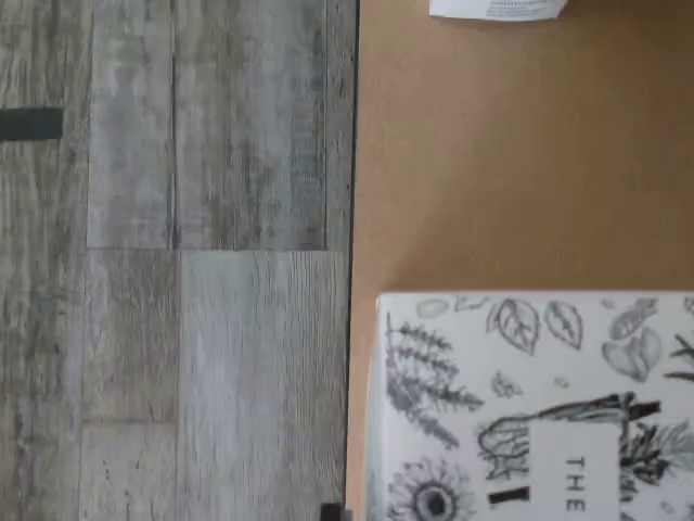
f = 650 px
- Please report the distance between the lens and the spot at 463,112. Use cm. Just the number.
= 29.8
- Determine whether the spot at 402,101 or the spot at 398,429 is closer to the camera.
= spot at 398,429
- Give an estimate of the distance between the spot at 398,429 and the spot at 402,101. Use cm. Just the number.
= 21.5
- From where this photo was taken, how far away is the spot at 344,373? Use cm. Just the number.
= 36.8
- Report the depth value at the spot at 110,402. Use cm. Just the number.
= 36.8
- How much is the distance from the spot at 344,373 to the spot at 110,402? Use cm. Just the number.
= 13.2
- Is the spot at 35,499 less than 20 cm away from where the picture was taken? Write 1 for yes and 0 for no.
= 0
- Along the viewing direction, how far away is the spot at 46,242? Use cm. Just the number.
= 37.3
